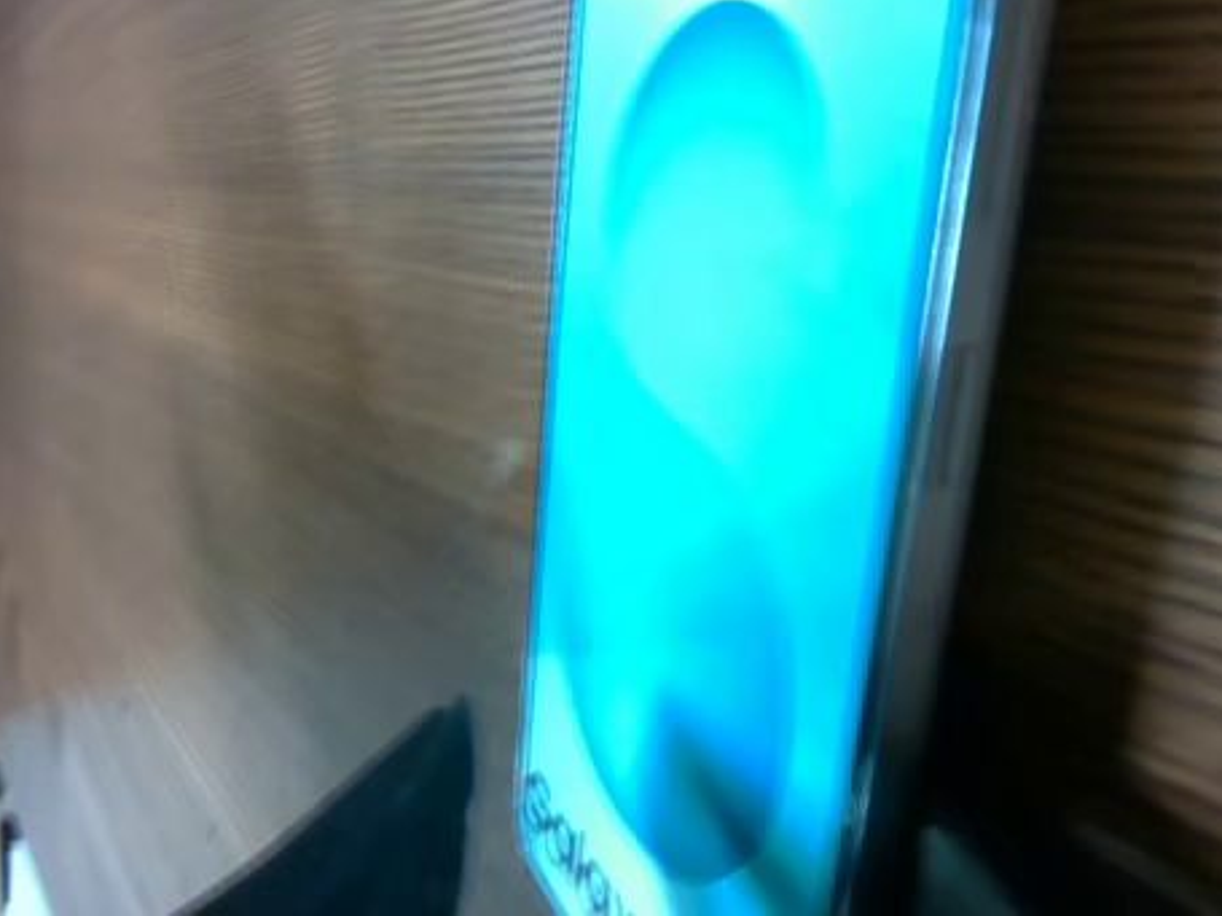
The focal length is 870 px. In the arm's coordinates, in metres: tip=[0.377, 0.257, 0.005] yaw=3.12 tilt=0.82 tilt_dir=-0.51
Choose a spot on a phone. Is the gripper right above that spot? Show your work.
Phone: pixel (801, 84)
Spot straight below the gripper: (691, 740)
Offset right in the image ≈ 0.013 m
Offset up in the image ≈ 0.069 m
Image right, in the arm's axes = (cos(yaw), sin(yaw)) = (cos(3.12), sin(3.12)) = (-1.000, 0.022)
Image up, in the arm's axes = (-sin(yaw), cos(yaw)) = (-0.022, -1.000)
Move = offset right · image right + offset up · image up = 0.013 · (-1.000, 0.022) + 0.069 · (-0.022, -1.000) = (-0.015, -0.069) m
Goal = tip + move = (0.377, 0.257) + (-0.015, -0.069) = (0.362, 0.188) m
Distance to move = √((-0.015)² + (-0.069)²) = 0.071 m
Lined up (within 0.02 m)? 0.071 ≥ 0.02, so no
